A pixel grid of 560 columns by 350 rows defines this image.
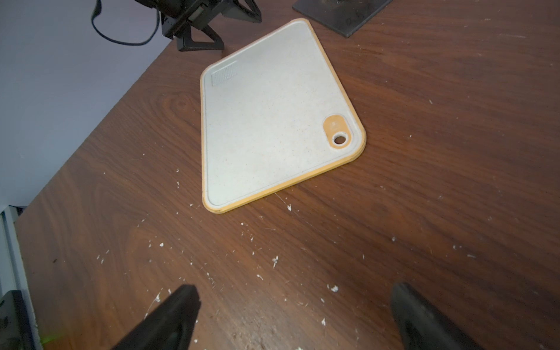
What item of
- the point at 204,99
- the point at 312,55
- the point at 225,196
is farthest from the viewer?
the point at 204,99

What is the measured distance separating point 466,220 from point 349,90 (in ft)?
0.555

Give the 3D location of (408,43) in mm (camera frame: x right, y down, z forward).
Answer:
(159, -152, 241)

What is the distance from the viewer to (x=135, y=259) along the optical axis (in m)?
0.251

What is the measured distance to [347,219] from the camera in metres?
0.183

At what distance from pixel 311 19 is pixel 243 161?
0.256 metres

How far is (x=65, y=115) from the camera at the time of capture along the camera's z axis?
1.398 feet

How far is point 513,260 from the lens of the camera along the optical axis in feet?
0.438

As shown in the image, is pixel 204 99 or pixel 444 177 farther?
pixel 204 99

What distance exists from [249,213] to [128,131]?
1.065 ft

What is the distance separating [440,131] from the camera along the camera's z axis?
7.33 inches

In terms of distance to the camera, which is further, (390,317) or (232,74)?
(232,74)

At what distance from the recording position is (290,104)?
0.264 m

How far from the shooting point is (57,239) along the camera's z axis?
0.322m

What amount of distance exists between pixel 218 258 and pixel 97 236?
212 mm

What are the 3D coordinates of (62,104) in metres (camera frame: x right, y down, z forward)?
(-0.444, -0.134, 0.418)

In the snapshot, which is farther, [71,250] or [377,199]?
[71,250]

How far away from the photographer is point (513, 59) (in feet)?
0.624

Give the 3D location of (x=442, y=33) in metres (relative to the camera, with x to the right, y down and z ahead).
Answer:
(0.194, -0.158, 0.231)

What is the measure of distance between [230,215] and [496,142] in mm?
262

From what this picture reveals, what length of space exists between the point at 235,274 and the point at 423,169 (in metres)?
0.202

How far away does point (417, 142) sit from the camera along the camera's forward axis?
0.189 m

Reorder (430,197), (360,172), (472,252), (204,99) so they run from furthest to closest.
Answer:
1. (204,99)
2. (360,172)
3. (430,197)
4. (472,252)
